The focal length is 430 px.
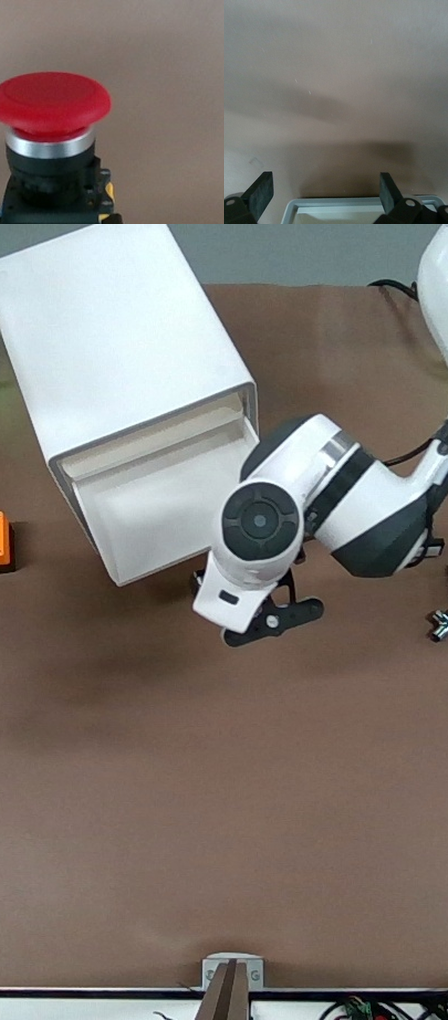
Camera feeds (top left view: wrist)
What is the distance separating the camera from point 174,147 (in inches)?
14.28

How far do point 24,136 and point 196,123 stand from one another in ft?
0.779

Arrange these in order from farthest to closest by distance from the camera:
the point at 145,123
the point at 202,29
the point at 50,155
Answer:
the point at 145,123, the point at 202,29, the point at 50,155

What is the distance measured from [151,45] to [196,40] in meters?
0.035

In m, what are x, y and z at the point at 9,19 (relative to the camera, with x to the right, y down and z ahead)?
(-0.086, -0.078, 0.348)

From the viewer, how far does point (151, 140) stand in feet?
1.192

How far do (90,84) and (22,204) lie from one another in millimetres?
49

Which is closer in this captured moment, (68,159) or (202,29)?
(68,159)

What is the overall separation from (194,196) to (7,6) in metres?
0.225

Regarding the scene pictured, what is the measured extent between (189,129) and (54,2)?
15.1 cm

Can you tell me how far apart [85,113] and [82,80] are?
25 millimetres

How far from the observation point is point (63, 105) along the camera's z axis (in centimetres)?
13.9

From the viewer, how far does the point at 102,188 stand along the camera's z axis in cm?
16.2

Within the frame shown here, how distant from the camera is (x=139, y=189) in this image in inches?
14.75

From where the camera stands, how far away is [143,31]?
34.1cm

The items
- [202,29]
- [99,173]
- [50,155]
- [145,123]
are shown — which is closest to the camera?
[50,155]

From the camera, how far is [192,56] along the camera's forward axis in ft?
1.126

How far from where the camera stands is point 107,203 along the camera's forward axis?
0.156 meters

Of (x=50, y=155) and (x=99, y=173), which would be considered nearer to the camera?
(x=50, y=155)

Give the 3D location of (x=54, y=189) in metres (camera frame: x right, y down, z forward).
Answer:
(-0.019, 0.025, 0.143)

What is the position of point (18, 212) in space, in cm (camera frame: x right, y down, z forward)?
(-3.2, 3.3, 14.3)

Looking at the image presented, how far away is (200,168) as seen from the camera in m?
0.365
